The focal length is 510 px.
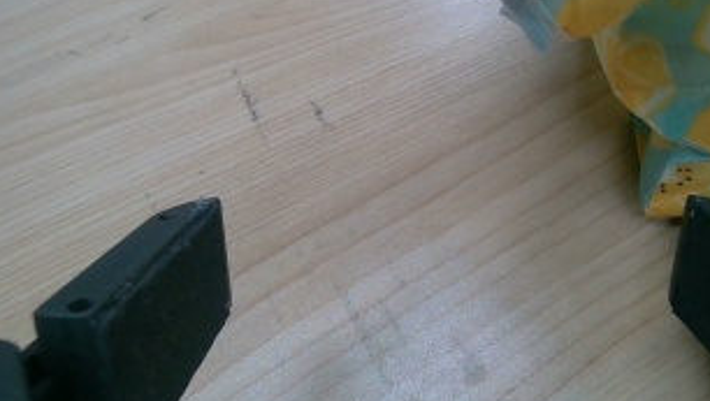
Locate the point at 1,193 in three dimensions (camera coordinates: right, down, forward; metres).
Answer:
(-0.124, -0.003, 0.187)

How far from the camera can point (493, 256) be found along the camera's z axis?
14.3cm

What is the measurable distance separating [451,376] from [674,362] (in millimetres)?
56

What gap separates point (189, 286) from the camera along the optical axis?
0.267ft

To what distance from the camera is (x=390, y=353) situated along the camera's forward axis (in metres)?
0.135

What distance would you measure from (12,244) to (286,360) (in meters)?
0.105

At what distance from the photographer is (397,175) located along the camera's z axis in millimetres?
162

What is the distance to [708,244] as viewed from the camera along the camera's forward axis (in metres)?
0.080

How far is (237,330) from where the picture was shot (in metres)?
0.146

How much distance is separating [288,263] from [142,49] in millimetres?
122

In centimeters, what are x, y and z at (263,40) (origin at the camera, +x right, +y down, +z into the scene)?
(-3.7, -6.5, 20.5)

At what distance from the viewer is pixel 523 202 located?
0.149 metres

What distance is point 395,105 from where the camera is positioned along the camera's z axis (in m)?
0.177

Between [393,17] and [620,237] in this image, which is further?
[393,17]

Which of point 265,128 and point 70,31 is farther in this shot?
point 70,31

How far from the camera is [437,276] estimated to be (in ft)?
0.468

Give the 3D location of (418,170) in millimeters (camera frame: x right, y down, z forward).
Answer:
(21, -10, 161)

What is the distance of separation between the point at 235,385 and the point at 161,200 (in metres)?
0.069

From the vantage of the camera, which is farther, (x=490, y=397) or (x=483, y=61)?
(x=483, y=61)

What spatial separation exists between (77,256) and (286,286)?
0.071 meters

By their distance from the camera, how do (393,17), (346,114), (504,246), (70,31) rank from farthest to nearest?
(70,31)
(393,17)
(346,114)
(504,246)

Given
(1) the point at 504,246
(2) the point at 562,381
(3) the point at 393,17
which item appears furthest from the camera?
(3) the point at 393,17

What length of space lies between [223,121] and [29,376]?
0.135m
